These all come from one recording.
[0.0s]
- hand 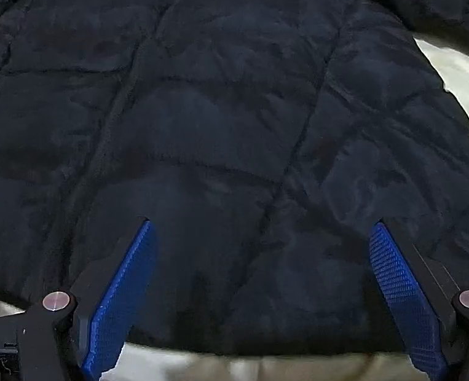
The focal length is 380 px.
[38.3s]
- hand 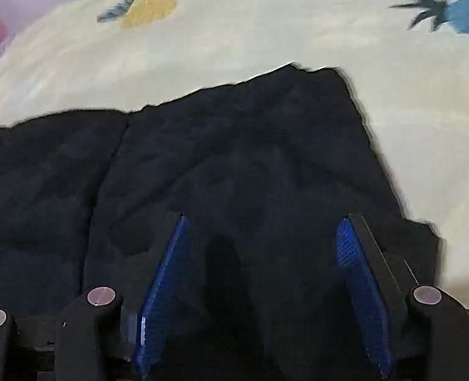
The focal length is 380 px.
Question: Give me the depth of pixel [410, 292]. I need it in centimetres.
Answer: 7.7

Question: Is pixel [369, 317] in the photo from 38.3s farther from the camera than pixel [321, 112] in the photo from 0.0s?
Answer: No.

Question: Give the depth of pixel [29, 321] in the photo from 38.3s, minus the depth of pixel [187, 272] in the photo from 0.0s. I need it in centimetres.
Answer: -10.1

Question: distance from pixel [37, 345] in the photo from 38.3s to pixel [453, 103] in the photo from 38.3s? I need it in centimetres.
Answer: 33.3

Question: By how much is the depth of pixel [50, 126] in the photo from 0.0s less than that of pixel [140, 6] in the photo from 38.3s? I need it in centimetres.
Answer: 38.4

